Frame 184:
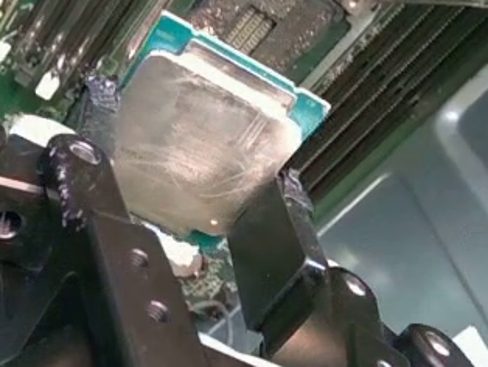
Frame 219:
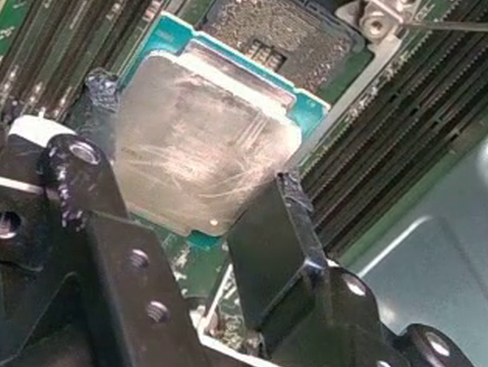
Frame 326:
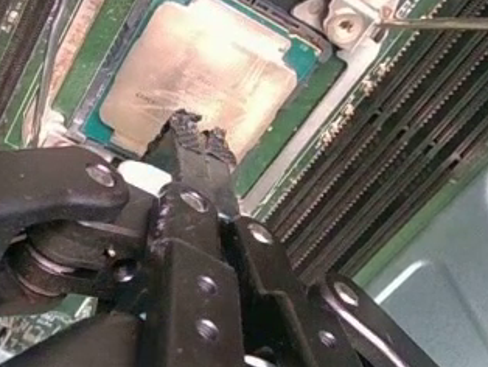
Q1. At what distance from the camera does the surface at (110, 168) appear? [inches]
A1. 4 inches

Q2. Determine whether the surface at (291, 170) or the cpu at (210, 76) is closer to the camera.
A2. the cpu at (210, 76)

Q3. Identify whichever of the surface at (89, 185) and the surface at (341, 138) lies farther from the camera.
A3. the surface at (341, 138)

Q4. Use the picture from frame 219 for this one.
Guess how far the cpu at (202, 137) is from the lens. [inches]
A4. 6 inches

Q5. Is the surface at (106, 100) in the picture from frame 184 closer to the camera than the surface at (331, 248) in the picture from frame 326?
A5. yes

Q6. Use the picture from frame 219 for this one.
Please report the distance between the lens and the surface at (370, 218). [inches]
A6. 10 inches

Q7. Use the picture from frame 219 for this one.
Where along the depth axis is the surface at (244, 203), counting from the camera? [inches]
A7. 6 inches

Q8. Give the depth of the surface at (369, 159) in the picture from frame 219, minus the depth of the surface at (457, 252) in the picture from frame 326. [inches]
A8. 2 inches

